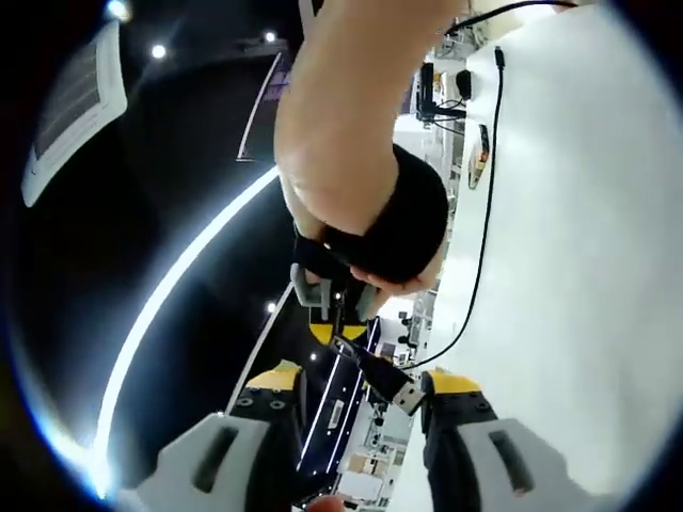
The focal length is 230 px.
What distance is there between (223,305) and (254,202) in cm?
137.8

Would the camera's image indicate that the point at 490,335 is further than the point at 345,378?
No

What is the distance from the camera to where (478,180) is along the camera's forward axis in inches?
15.65

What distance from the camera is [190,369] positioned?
5.924 ft

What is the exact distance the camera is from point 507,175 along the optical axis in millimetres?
234

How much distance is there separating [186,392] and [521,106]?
10.334 ft

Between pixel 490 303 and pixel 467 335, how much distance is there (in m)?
0.116

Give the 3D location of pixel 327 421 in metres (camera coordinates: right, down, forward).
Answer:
(-0.773, 3.905, 4.442)

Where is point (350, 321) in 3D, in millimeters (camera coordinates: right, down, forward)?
(-7, 52, 190)

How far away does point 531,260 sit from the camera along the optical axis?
0.163 metres

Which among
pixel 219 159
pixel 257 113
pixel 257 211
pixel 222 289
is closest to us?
pixel 257 113

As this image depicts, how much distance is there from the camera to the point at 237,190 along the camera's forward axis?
228.9cm

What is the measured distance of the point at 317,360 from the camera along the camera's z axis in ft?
15.296

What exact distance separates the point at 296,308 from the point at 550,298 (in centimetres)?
390.6

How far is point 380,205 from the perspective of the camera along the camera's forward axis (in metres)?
0.087

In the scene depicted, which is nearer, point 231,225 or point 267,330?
point 231,225

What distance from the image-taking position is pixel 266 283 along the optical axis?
311.7 cm
